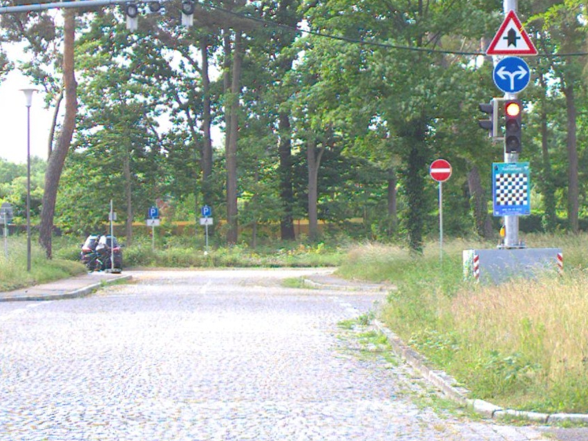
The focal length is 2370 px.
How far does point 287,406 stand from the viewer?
775 inches

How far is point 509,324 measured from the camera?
2371 centimetres

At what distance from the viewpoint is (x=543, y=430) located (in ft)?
61.8

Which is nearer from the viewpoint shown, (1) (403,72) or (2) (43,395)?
(2) (43,395)

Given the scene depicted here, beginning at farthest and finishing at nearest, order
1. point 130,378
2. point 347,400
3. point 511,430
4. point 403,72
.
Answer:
1. point 403,72
2. point 130,378
3. point 347,400
4. point 511,430

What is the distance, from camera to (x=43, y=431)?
17.5m

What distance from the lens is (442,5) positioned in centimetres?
6910

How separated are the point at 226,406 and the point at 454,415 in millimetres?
1929

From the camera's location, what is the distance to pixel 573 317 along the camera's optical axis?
899 inches

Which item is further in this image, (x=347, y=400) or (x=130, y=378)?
(x=130, y=378)

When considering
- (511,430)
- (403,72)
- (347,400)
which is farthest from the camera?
(403,72)

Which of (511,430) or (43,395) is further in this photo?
(43,395)

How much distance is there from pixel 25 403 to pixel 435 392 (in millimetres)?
4310

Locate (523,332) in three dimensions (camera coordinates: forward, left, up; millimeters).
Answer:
(22956, -2223, -1077)

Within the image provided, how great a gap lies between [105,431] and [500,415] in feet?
13.4

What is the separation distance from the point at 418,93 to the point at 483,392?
148 feet

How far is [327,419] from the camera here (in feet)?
61.1

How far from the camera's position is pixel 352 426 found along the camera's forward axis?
17770mm

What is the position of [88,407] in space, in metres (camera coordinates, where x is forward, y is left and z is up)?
(19.69, 1.72, -1.55)

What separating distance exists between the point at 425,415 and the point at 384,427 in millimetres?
1608

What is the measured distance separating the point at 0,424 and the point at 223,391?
370 centimetres

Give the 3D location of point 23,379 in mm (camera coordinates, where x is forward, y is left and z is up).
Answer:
(23970, 2743, -1603)

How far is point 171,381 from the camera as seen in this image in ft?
75.3
